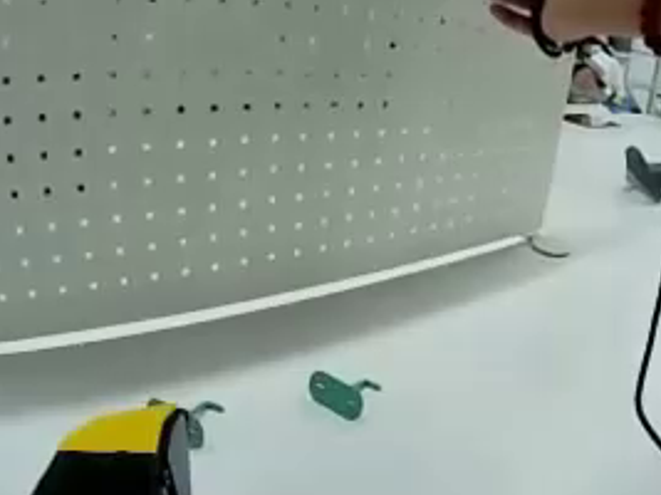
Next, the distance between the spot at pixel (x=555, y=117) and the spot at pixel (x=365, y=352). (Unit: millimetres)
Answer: 370mm
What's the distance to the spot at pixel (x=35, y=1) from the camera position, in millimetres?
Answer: 275mm
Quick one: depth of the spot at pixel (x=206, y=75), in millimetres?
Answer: 358mm
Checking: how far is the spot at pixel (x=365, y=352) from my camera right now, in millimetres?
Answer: 421mm
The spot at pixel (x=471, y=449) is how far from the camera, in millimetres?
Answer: 324mm
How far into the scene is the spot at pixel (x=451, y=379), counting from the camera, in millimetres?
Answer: 390mm
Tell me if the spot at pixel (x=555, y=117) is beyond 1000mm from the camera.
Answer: No
